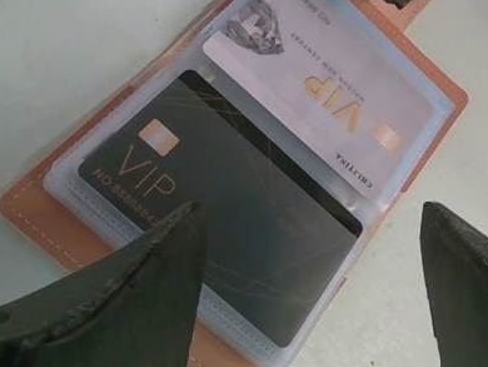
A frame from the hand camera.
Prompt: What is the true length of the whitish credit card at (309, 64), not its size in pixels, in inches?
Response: 3.4

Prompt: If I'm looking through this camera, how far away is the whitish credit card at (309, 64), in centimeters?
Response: 20.8

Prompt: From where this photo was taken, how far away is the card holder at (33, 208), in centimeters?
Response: 16.3

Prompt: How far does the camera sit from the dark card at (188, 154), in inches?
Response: 7.0

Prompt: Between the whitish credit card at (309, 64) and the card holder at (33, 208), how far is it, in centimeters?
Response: 10.8

